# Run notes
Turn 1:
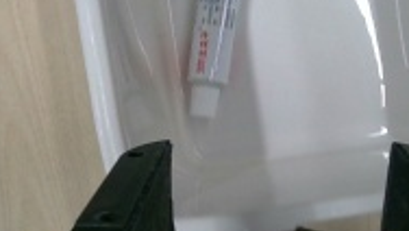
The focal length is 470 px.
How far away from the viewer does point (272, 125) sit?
10.5 inches

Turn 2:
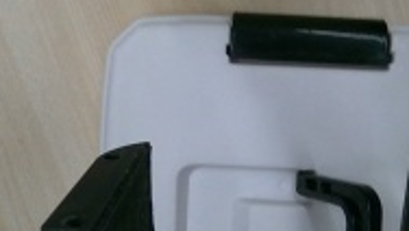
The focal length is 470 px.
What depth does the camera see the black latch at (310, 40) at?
7.9 inches

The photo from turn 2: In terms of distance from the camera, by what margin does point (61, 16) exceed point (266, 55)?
1.3 inches

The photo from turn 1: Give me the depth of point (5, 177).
10.8 inches

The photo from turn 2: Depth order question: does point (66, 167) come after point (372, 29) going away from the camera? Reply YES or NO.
YES

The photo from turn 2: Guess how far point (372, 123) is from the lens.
8.9 inches

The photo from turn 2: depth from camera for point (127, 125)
8.4 inches

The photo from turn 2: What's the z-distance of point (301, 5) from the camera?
9.1 inches

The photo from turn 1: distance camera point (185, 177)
10.4 inches

